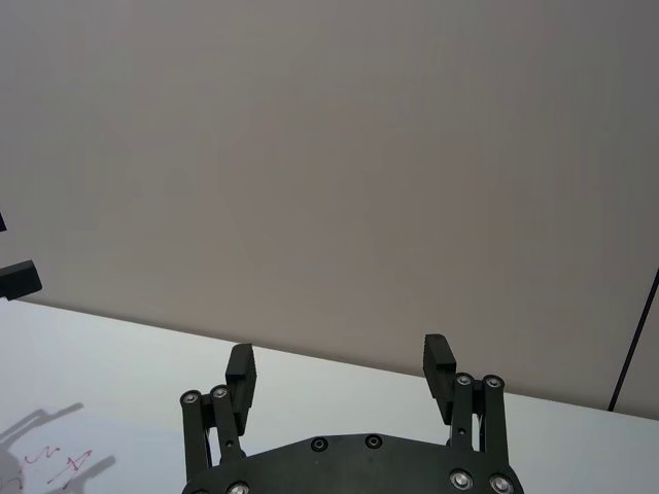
1. So how much further back is pixel (65, 263) than pixel (368, 225), then? Round it.
9 cm
2. I need to know which is nearer the camera, pixel (199, 140) or pixel (589, 107).
Pixel (589, 107)
3. Estimate how far pixel (65, 263) lies from pixel (199, 140) in the physical scene. Round it.
25 cm
4. At what distance from the camera does pixel (327, 97) appear? Round it.
36 cm
5. I need to know if pixel (444, 119) is closer than 80 cm to the camera.
Yes
6. Not the pixel distance, the real one: how far is pixel (589, 107) from pixel (444, 119)? Round it.
11 cm
7. Checking: how far is pixel (531, 235) from my camera right now? Round it.
37 cm
